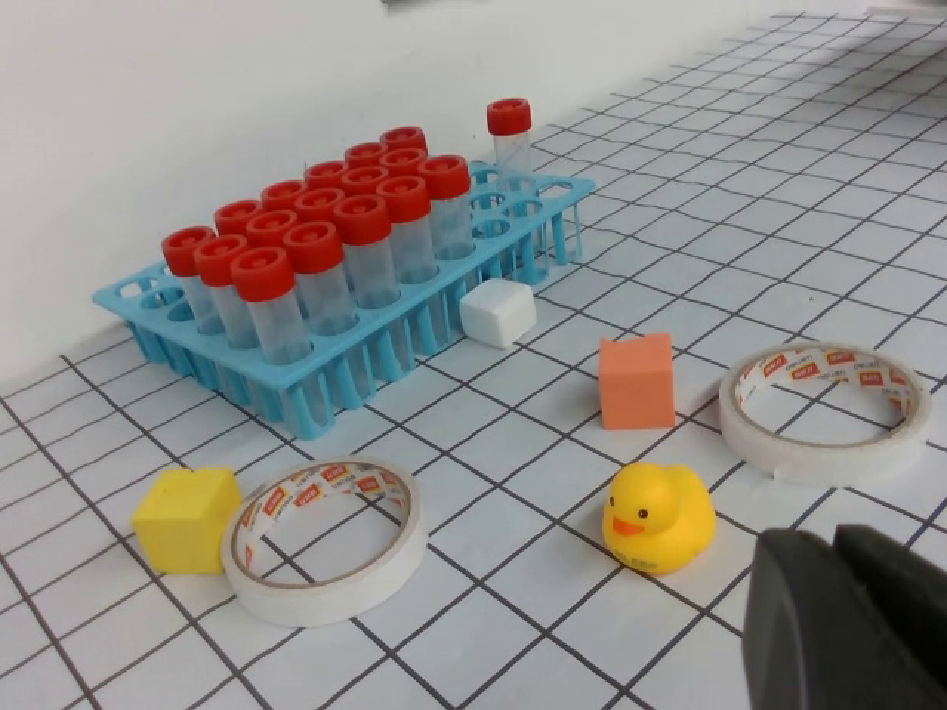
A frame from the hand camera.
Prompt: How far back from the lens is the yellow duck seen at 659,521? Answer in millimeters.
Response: 377 mm.

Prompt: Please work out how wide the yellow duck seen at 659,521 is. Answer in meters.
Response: 0.050 m.

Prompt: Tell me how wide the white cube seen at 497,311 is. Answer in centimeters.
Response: 5.0 cm.

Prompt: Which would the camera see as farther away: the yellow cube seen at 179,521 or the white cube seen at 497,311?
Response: The white cube.

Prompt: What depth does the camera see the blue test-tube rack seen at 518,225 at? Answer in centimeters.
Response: 58.9 cm.

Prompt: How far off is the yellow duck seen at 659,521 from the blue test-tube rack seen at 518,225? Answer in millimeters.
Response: 269 mm.

